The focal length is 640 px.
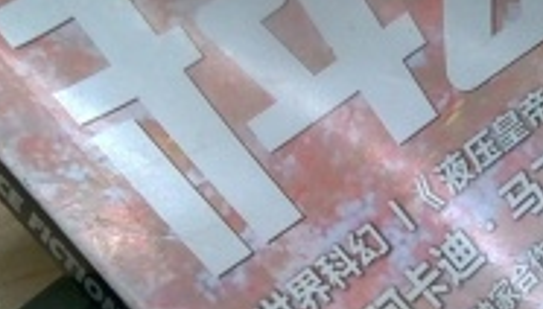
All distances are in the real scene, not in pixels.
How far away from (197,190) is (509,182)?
0.132ft

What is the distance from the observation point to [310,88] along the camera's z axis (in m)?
0.081

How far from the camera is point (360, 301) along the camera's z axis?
0.069 m

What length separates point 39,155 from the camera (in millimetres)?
70

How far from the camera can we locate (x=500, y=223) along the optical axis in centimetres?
7.9

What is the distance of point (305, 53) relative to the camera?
82 millimetres

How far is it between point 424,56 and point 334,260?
0.100ft

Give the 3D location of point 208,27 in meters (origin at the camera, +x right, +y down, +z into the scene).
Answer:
(-0.007, -0.015, 0.081)

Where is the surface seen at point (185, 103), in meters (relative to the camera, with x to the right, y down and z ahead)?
(-0.009, -0.006, 0.077)

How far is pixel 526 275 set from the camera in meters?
0.077

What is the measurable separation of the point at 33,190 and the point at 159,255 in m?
0.013

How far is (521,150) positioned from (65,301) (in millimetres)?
59

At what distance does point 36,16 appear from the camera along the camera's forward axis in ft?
0.254

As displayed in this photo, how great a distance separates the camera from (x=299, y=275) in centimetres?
6.9

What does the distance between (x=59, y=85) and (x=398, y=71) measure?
40mm

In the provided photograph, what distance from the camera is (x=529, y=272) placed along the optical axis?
0.077m

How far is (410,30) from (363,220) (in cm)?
2.6

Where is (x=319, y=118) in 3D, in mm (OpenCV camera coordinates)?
(6, -4, 80)
